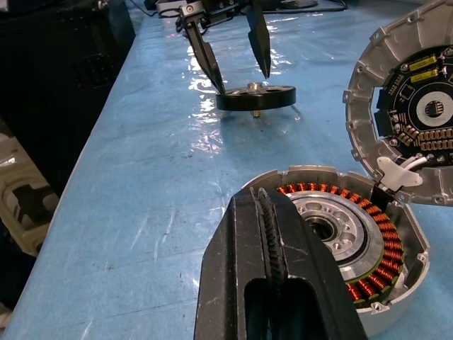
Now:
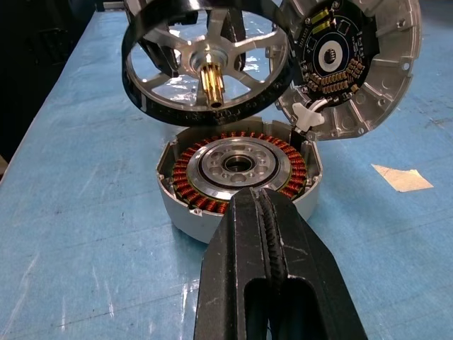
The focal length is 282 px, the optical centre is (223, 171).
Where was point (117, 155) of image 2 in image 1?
[169, 199]
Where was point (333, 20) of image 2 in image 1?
[443, 69]
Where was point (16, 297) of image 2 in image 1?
out of view
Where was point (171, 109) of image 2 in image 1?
moved
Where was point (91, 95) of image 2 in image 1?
[137, 128]
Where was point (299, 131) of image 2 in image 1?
[384, 188]
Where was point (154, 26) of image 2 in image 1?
moved
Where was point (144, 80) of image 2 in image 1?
moved
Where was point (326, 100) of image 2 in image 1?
[426, 159]
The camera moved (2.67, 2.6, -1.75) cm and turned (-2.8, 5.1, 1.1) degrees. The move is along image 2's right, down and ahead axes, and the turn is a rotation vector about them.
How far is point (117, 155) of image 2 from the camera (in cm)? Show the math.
In image 1: (169, 199)
Lens distortion: small
Without the rotation = (169, 199) rotated by (2.8, -5.1, -1.1) degrees = (143, 187)
Shift in y = 187 - 155 = 32 px
Pixels from centre = 187 - 171 = 16 px
Depth = (focal length * move down - pixels from centre * move ahead) / shift = (282 * 2.6 - 16 * (-1.75)) / 32 = (733.2 - (-28)) / 32 = 761.2 / 32 = 23.8 cm
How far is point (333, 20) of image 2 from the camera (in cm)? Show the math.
In image 1: (443, 69)
Lens distortion: small
Without the rotation = (443, 69) rotated by (2.8, -5.1, -1.1) degrees = (407, 56)
Shift in x = 407 - 333 = 74 px
Pixels from centre = 407 - 223 = 184 px
Depth = (focal length * move right - pixels from centre * move ahead) / shift = (282 * 2.67 - 184 * (-1.75)) / 74 = (752.94 - (-322)) / 74 = 1074.94 / 74 = 14.5 cm
